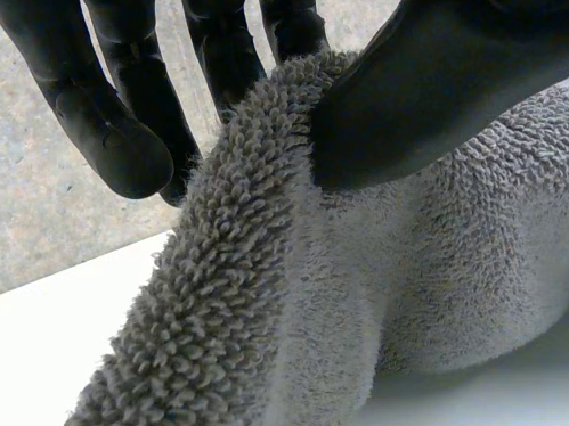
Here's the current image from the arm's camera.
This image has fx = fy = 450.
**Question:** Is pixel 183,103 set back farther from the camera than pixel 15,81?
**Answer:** Yes.

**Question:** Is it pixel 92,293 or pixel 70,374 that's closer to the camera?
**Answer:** pixel 70,374

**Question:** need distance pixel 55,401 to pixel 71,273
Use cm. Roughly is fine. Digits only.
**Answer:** 27

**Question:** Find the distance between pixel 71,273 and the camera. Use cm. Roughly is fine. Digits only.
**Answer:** 55

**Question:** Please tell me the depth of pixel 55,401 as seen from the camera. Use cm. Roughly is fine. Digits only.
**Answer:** 31

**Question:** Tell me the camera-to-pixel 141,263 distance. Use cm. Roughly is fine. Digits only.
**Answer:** 52

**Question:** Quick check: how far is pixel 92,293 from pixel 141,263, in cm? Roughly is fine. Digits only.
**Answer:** 7

